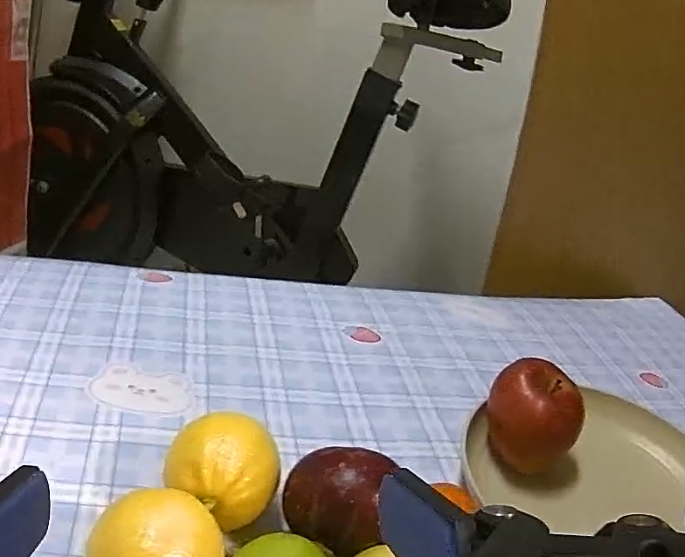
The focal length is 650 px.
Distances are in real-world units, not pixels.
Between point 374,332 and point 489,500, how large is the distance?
19.6cm

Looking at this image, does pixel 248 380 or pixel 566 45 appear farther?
pixel 566 45

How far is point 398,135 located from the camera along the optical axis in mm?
1394

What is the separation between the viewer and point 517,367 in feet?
1.254

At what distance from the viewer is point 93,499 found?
29.9cm

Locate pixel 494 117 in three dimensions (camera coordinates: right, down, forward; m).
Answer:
(0.333, -0.340, 1.351)

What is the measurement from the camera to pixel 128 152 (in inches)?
47.15

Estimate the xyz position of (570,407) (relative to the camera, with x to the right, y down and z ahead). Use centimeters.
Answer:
(13.6, 7.2, 36.4)

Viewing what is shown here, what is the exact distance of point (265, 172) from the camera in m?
1.481

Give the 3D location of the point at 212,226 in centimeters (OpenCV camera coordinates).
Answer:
(-24.7, -10.0, 124.0)

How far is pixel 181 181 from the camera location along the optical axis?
1.243 metres

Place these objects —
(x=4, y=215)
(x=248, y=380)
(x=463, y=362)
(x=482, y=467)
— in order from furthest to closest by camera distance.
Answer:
1. (x=4, y=215)
2. (x=463, y=362)
3. (x=248, y=380)
4. (x=482, y=467)

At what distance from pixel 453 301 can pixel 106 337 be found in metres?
0.319

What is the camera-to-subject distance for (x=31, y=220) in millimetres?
1301

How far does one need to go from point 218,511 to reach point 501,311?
1.316 ft

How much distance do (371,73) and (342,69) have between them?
325 mm

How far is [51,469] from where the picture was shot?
31.0 cm

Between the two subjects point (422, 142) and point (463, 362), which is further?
point (422, 142)

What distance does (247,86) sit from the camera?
1423 mm

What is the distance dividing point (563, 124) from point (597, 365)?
301mm

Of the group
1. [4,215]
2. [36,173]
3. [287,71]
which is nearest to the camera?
[4,215]

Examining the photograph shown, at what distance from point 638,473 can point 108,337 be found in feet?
1.241

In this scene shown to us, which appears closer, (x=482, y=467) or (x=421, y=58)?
(x=482, y=467)
